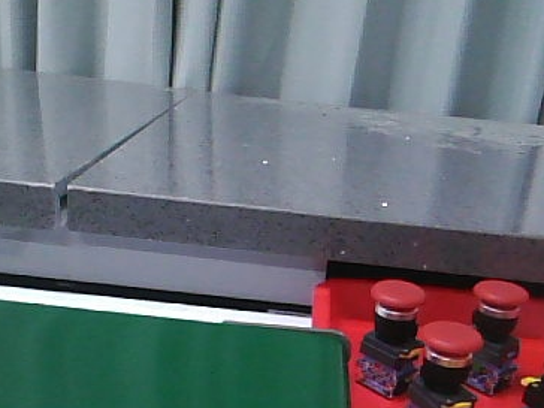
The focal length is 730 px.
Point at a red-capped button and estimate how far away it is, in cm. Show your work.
Position in the image: (396, 295)
Edges: (371, 295), (425, 295)
Size in the image = 425 − 371 = 54 px
Physical size ≈ 3.6 cm
Distance = focal length × physical size / size in the image = 730 × 3.6 / 54 = 48.7 cm
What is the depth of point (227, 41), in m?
1.211
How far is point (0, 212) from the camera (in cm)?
60.7
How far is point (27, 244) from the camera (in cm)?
62.9
